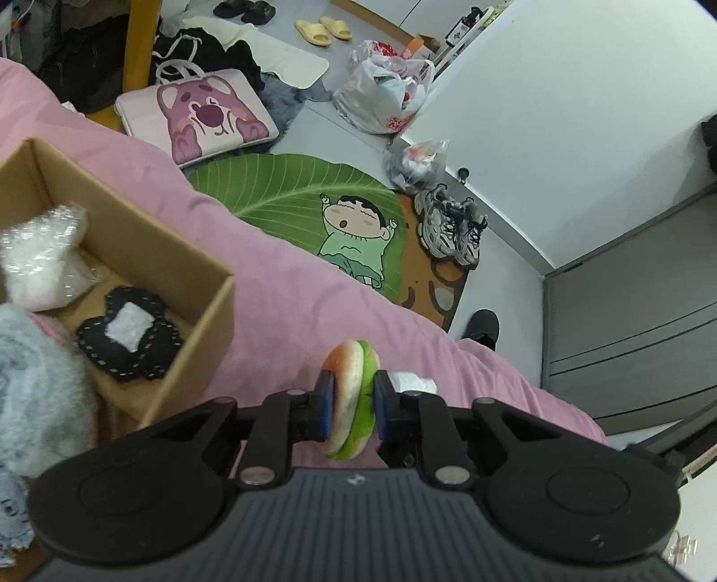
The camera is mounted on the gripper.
Q1. Estimate the camera's range to the surface at column 461, row 530.
A1. 4.4 cm.

Q2. Give me the range from the camera to the surface at column 435, row 270.
A2. 97.1 cm.

Q3. Has the surface at column 562, row 235 got more than 80 cm of space between it and the camera?
A3. Yep.

Q4. Estimate how far from the lens the surface at column 498, row 169 is.
A4. 102.6 cm.

